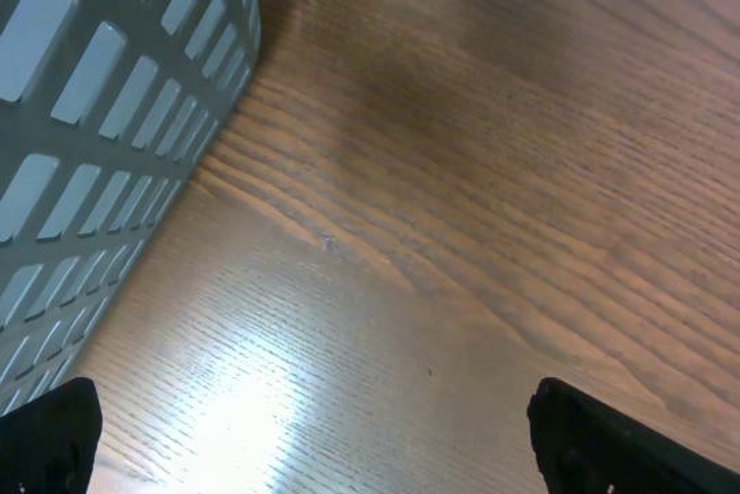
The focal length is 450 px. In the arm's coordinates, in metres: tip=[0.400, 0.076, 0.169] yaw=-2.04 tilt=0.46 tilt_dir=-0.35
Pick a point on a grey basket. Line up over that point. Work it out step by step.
Grey basket: at (52, 102)
Spot straight below the gripper: (325, 302)
Error right in the picture ≈ -0.058 m
Error up in the picture ≈ 0.066 m
Picture right, in the arm's axes = (cos(yaw), sin(yaw)) = (cos(-2.04), sin(-2.04)) = (-0.452, -0.892)
Picture up, in the arm's axes = (-sin(yaw), cos(yaw)) = (0.892, -0.452)
Move = error right * picture right + error up * picture up = -0.058 * (-0.452, -0.892) + 0.066 * (0.892, -0.452) = (0.085, 0.022) m
Target = tip + move = (0.400, 0.076) + (0.085, 0.022) = (0.485, 0.098) m
Distance to move = sqrt(0.085^2 + 0.022^2) = 0.088 m
Lined up before the move (within 0.02 m)? 0.088 >= 0.02, so no
